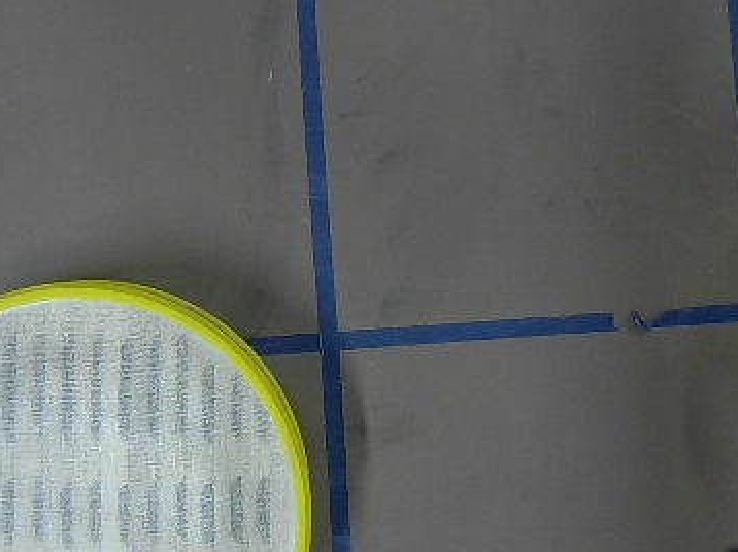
The estimated depth of the surface at (590, 289) from the camera is fifty-two centimetres.
The segment joining the surface at (266, 423) and the surface at (590, 289) has a length of nineteen centimetres.
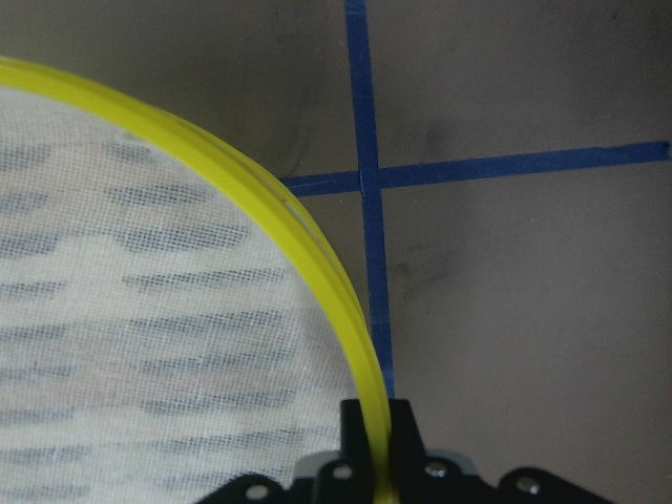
The estimated depth of the surface at (254, 280) from the camera is fifteen centimetres.
The segment joining the surface at (4, 250) and the surface at (110, 154) has a length of five centimetres.
